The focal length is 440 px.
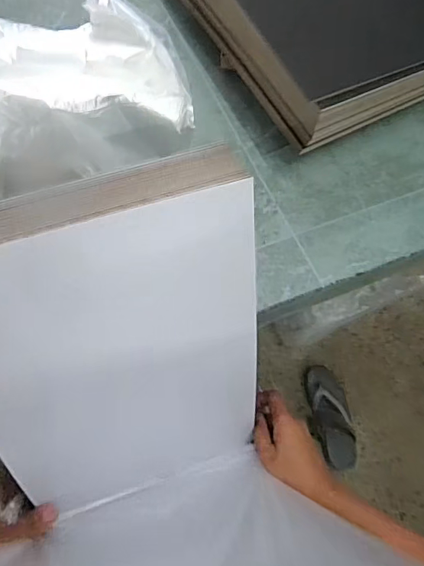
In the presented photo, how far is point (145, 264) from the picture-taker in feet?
1.147

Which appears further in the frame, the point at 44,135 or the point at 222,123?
the point at 222,123

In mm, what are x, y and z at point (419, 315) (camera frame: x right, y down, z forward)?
(595, 72, 1444)

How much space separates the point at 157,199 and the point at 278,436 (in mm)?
337

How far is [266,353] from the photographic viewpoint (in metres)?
1.307

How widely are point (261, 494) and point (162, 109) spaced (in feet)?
1.364

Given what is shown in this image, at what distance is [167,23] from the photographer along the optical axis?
587mm

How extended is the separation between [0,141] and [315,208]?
13.88 inches

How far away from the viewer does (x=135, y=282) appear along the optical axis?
35.8 cm

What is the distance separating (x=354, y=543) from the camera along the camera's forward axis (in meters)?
0.488

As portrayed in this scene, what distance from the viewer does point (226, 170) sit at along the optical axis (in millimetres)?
320

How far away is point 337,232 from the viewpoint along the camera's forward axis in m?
0.516

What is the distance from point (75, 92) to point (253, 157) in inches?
9.07

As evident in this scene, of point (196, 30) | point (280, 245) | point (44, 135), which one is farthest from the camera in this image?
point (196, 30)

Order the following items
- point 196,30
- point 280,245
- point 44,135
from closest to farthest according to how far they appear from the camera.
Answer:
point 44,135, point 280,245, point 196,30

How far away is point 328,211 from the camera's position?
52.4cm

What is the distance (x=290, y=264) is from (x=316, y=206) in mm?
83

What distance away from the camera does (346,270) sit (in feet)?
1.647

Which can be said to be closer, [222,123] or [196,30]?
[222,123]

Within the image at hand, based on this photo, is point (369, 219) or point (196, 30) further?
point (196, 30)

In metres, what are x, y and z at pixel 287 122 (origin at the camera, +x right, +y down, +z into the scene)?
(0.084, -0.189, 0.503)

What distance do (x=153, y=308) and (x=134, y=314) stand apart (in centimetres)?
1.7

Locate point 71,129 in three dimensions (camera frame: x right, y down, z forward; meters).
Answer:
(-0.138, -0.151, 0.396)
